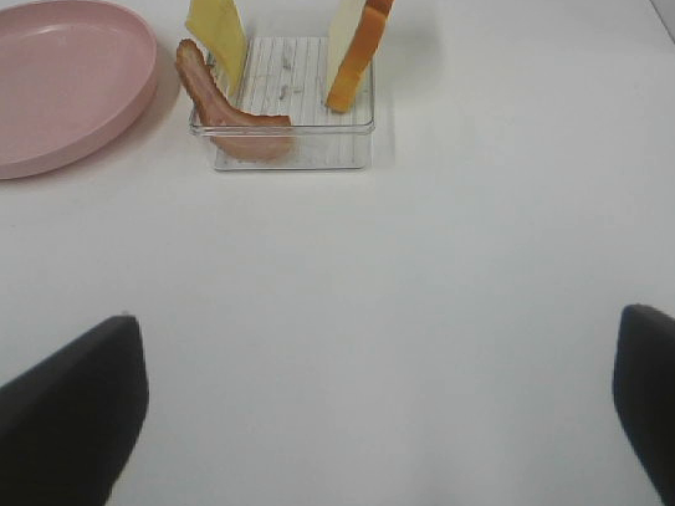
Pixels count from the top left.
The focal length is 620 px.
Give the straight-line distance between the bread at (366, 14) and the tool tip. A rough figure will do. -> My estimate: 36 centimetres.
